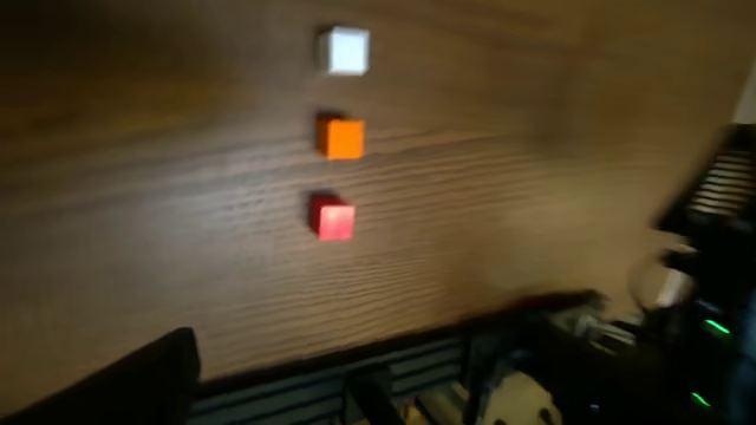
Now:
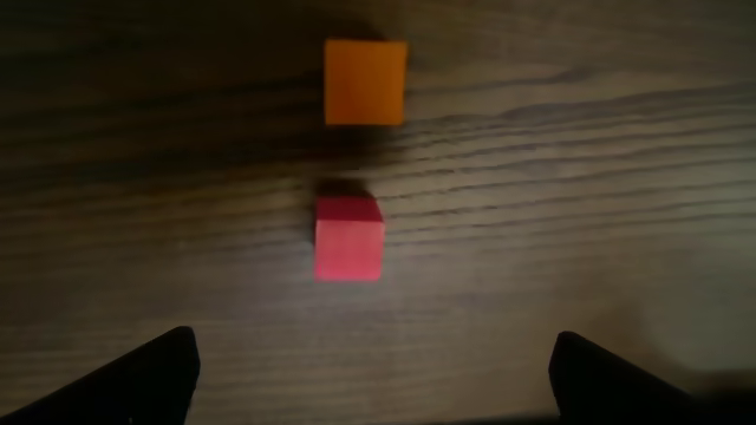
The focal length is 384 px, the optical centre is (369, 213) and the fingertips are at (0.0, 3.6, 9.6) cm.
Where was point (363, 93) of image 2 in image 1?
[345, 144]
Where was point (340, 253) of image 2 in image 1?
[333, 225]
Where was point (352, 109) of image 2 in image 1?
[340, 151]
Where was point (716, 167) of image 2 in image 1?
[500, 174]
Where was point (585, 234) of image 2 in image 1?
[447, 211]
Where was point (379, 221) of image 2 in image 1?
[352, 206]
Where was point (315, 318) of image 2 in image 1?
[309, 272]
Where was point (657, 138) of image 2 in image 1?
[472, 161]
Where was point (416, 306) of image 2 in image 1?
[364, 260]
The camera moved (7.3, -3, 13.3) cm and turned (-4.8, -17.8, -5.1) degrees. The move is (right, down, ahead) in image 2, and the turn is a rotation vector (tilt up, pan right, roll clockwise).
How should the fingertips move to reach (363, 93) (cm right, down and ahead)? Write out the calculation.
In image 1: (345, 144)
Lens distortion: small
Without the rotation = (345, 144) rotated by (4.8, 17.8, 5.1) degrees = (475, 111)
Disparity in x = 475 − 363 = 112 px
Pixels from centre = 475 − 369 = 106 px
Depth = (focal length × move right − pixels from centre × move ahead) ÷ disparity = (384 × 7.3 − 106 × 13.3) ÷ 112 = (2803.2 − 1409.8) ÷ 112 = 1393.4 ÷ 112 = 12.4 cm
Right of the camera = (x − centre x) × depth ÷ focal length = (363 − 369) × 12.4 ÷ 384 = -0.2 cm
Down from the camera = (y − centre y) × depth ÷ focal length = (93 − 213) × 12.4 ÷ 384 = -3.9 cm
Offset = (right, down, depth) − fingertips = (-0.2, -3.9, 12.4) − (0.0, 3.6, 9.6) = (-0.2, -7.5, 2.8) cm
Would the fingertips close on that exact spot? no
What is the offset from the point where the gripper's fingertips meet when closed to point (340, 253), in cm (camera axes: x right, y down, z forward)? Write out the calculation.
In image 1: (333, 225)
Lens distortion: small
Without the rotation = (333, 225) rotated by (4.8, 17.8, 5.1) degrees = (454, 195)
Disparity in x = 454 − 340 = 114 px
Pixels from centre = 454 − 369 = 85 px
Depth = (focal length × move right − pixels from centre × move ahead) ÷ disparity = (384 × 7.3 − 85 × 13.3) ÷ 114 = (2803.2 − 1130.5) ÷ 114 = 1672.7 ÷ 114 = 14.7 cm
Right of the camera = (x − centre x) × depth ÷ focal length = (340 − 369) × 14.7 ÷ 384 = -1.1 cm
Down from the camera = (y − centre y) × depth ÷ focal length = (253 − 213) × 14.7 ÷ 384 = 1.5 cm
Offset = (right, down, depth) − fingertips = (-1.1, 1.5, 14.7) − (0.0, 3.6, 9.6) = (-1.1, -2.1, 5.1) cm
Would the fingertips close on that exact spot? no
